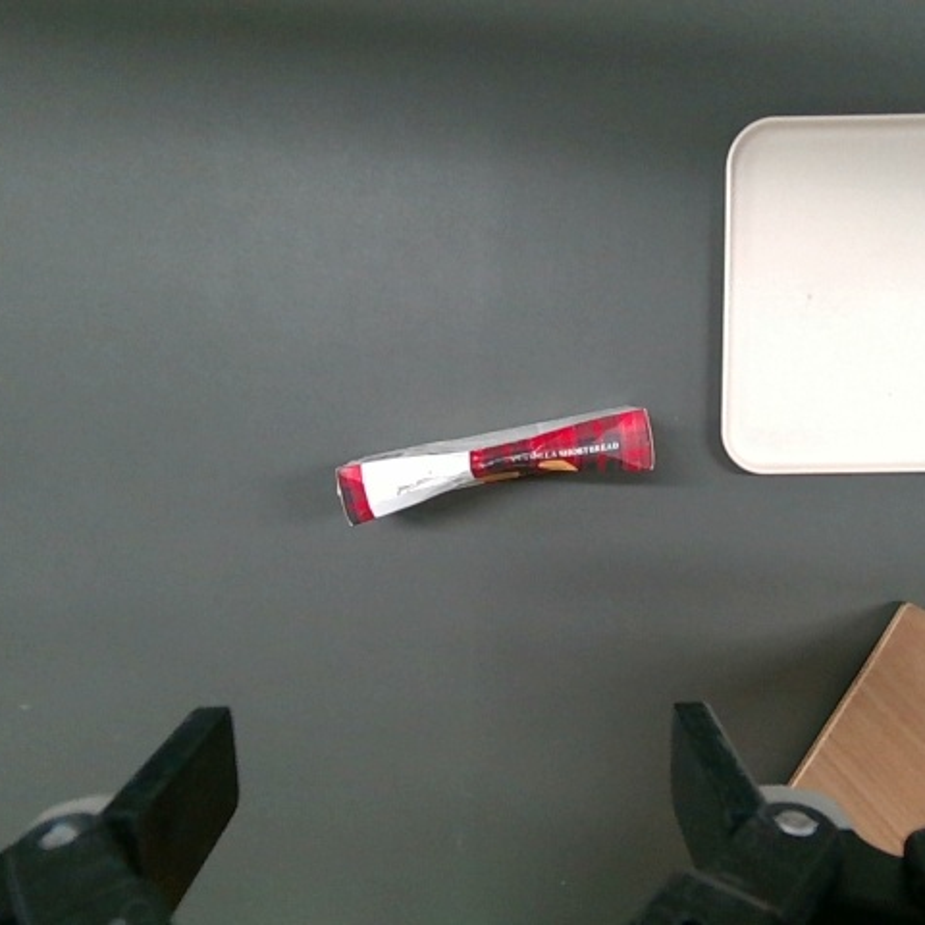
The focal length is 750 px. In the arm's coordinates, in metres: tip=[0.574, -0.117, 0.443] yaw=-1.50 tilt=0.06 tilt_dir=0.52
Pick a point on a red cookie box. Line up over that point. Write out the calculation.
Red cookie box: at (498, 463)
Where the gripper would land: (499, 475)
Gap right in the picture ≈ 0.002 m
Gap up in the picture ≈ 0.021 m
Picture right, in the arm's axes = (cos(yaw), sin(yaw)) = (cos(-1.50), sin(-1.50)) = (0.071, -0.997)
Picture up, in the arm's axes = (-sin(yaw), cos(yaw)) = (0.997, 0.071)
Move = gap right * picture right + gap up * picture up = 0.002 * (0.071, -0.997) + 0.021 * (0.997, 0.071) = (0.021, -0.001) m
Goal = tip + move = (0.574, -0.117) + (0.021, -0.001) = (0.595, -0.118) m
Length of the move = sqrt(0.021^2 + (-0.001)^2) = 0.021 m
Lined up before the move (within 0.02 m)? 0.021 >= 0.02, so no
